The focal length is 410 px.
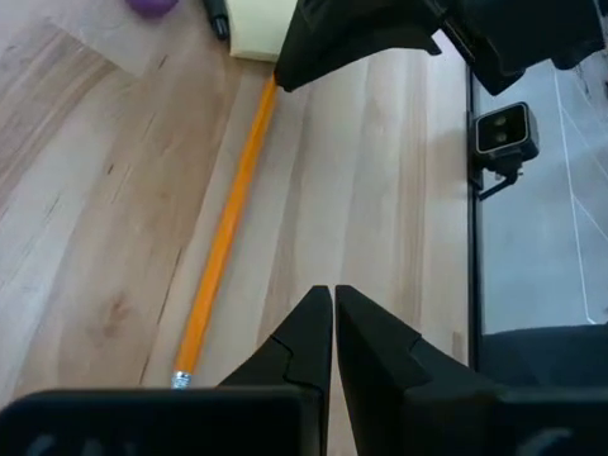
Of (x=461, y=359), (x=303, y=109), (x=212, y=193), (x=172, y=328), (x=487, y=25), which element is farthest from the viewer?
(x=461, y=359)

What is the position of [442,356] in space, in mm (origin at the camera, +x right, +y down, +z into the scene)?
(23, 21, 67)

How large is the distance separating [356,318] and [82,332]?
10.6 cm

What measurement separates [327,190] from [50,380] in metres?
0.160

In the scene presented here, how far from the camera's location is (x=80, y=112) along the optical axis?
15.6 centimetres

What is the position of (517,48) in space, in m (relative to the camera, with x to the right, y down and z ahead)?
(0.074, -0.062, 0.143)

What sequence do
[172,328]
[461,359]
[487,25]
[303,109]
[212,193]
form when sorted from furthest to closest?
[461,359], [303,109], [212,193], [172,328], [487,25]

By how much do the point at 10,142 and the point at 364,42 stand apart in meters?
0.152

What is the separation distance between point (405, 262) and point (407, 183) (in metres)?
0.060

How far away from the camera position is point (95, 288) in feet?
0.480

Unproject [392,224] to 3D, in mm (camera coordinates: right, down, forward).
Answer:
(58, -2, 271)

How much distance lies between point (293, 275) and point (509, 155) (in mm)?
256

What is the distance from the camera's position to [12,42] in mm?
145

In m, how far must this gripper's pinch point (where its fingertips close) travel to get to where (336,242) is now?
0.124

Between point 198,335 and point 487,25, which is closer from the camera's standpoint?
point 487,25

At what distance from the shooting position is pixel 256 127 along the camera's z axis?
21.1 centimetres

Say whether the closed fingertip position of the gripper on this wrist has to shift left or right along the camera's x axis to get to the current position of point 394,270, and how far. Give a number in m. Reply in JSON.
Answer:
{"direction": "right", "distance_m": 0.050}

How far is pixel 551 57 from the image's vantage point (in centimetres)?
14.4

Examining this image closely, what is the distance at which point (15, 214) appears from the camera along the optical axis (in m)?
0.135

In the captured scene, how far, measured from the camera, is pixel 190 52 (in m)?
0.195

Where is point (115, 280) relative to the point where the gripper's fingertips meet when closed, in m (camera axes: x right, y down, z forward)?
(-0.078, -0.001, 0.042)

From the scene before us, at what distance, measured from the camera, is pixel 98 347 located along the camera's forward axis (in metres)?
0.143

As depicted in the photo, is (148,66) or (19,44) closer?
(19,44)

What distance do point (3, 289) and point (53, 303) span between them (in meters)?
0.015

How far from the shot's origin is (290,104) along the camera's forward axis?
0.233 metres

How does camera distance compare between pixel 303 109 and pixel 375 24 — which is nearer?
pixel 375 24

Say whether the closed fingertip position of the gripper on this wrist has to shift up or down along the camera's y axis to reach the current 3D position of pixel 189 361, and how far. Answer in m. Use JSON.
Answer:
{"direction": "down", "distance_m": 0.033}
